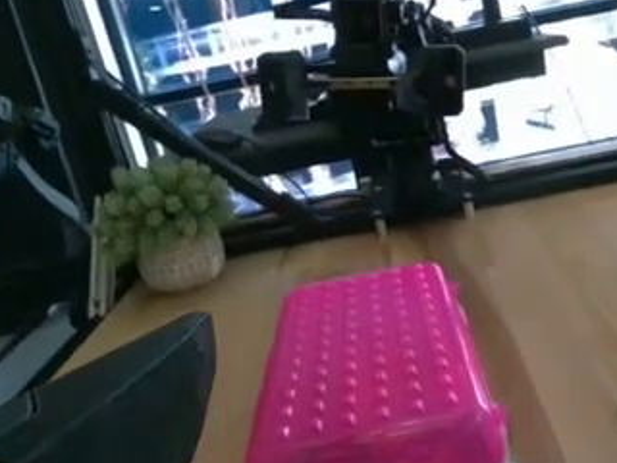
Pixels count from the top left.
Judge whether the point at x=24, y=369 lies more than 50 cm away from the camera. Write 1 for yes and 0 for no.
1
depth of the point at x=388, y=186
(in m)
0.769 m.
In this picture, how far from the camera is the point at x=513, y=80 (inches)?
43.8 in.
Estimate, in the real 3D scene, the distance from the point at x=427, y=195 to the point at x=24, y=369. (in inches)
19.2 in.
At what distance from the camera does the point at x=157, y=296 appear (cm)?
72.4 cm.
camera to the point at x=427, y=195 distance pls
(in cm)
74.2 cm.
